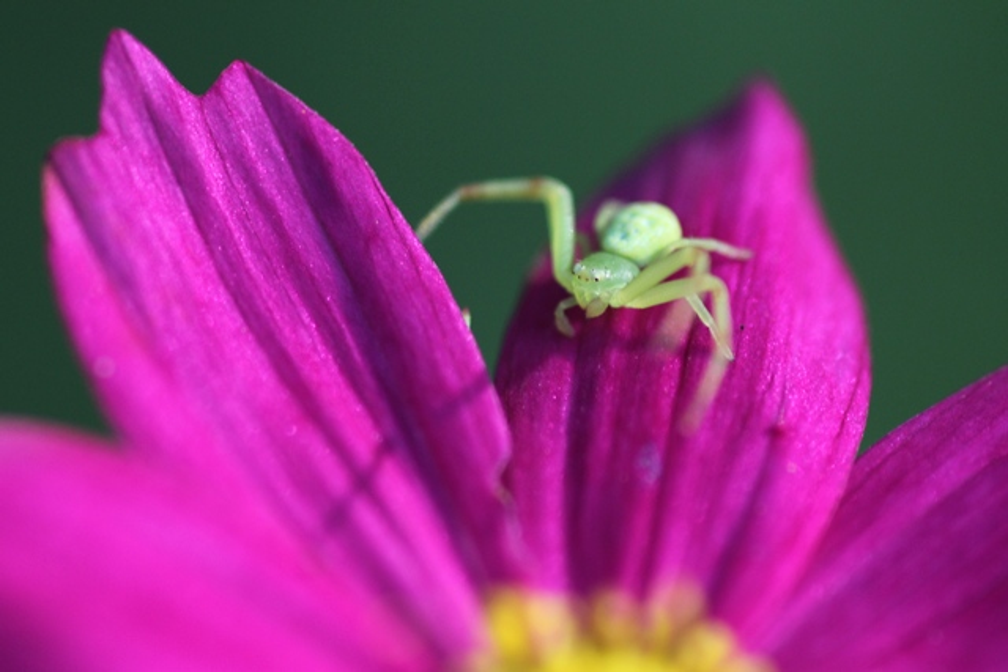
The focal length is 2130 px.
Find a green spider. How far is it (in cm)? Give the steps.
Position in the image: (618, 257)
Endpoints: (454, 191), (728, 304)
Size in the image = sqrt((728 - 454)^2 + (304 - 191)^2) = 296 px
Real size: about 1.1 cm
Distance from the camera = focal length * real size / size in the image = 2130 * 1.1 / 296 = 7.9 cm
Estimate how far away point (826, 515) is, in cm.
6.8
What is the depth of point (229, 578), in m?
0.058
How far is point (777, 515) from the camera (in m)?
0.067
